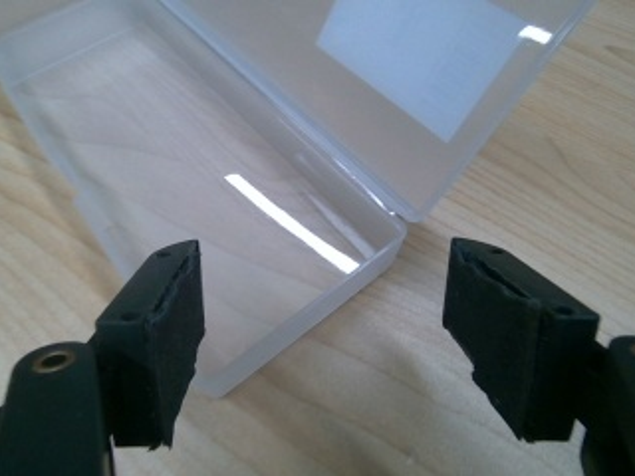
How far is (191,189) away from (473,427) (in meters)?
0.12

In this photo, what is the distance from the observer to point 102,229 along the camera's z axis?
14.5 cm

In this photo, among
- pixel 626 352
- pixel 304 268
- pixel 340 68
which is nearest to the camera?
pixel 626 352

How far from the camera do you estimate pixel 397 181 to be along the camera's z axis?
15.5 centimetres

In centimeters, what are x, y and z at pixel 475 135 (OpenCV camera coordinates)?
(5.9, -3.8, 16.5)

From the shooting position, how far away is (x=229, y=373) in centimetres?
12.1

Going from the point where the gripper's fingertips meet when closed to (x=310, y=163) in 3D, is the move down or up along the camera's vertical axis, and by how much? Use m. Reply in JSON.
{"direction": "up", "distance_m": 0.034}

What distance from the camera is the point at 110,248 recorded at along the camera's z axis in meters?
0.14

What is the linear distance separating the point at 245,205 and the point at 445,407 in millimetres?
88

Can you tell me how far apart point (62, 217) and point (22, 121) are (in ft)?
0.18

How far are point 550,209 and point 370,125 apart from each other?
6.9cm

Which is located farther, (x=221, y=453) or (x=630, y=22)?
(x=630, y=22)

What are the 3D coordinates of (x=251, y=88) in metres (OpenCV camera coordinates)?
(-0.028, -0.063, 0.178)

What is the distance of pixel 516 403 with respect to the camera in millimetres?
75

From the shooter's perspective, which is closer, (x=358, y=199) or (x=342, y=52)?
(x=358, y=199)

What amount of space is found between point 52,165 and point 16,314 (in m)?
0.06

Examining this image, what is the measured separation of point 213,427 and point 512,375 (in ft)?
0.25

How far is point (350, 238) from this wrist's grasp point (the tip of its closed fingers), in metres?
0.03

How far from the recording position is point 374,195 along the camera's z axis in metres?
0.15

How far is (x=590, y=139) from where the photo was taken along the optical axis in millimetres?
164

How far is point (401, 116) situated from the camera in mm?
170

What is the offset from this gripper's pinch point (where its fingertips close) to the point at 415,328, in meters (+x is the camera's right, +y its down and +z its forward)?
(0.027, 0.020, 0.016)

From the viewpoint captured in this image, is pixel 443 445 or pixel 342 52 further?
pixel 342 52

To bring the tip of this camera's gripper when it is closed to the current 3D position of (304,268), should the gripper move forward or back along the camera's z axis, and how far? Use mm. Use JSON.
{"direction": "forward", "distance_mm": 25}

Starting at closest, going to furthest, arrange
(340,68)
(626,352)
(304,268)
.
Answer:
(626,352) → (304,268) → (340,68)

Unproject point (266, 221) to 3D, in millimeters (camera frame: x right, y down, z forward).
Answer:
(-17, -6, 146)

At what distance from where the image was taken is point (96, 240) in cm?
14.2
